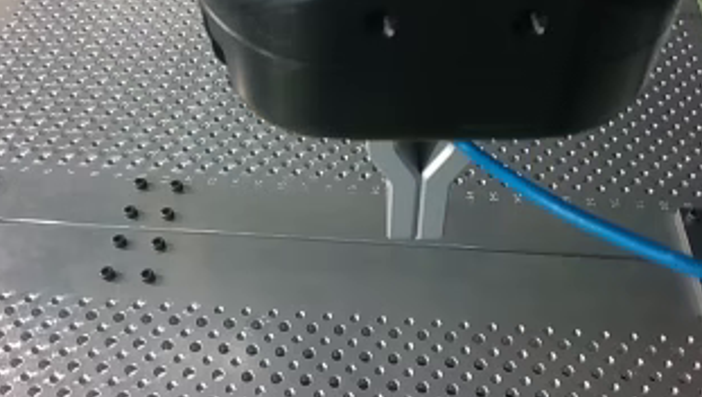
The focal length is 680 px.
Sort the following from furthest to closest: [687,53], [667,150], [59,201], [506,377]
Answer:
[687,53] → [667,150] → [59,201] → [506,377]

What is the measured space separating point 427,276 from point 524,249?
8.3 centimetres

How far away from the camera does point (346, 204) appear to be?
0.569 meters

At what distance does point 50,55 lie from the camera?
2.267 ft

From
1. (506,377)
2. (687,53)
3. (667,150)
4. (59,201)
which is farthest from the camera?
(687,53)

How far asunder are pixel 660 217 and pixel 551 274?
0.114 metres

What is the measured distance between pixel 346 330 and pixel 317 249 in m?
0.075

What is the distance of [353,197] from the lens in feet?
1.881

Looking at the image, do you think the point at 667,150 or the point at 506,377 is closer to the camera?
the point at 506,377

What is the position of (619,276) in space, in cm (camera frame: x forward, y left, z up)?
(52.3, -20.5, -6.0)

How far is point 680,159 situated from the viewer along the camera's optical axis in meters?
0.601

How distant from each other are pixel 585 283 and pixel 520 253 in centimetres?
5.3

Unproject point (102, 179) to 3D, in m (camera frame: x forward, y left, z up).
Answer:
(0.585, 0.210, 0.016)

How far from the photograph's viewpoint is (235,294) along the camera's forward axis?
513mm

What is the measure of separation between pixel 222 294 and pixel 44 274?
13.8 cm

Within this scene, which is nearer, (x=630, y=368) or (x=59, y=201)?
(x=630, y=368)

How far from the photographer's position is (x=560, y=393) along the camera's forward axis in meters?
0.463

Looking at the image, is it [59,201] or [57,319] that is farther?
[59,201]

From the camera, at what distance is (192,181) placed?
0.584 meters

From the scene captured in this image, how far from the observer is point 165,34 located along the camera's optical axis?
71.1 cm

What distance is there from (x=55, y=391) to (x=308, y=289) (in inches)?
7.23

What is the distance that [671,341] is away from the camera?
0.488 m

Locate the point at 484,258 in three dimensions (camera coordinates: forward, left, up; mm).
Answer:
(534, -104, -47)
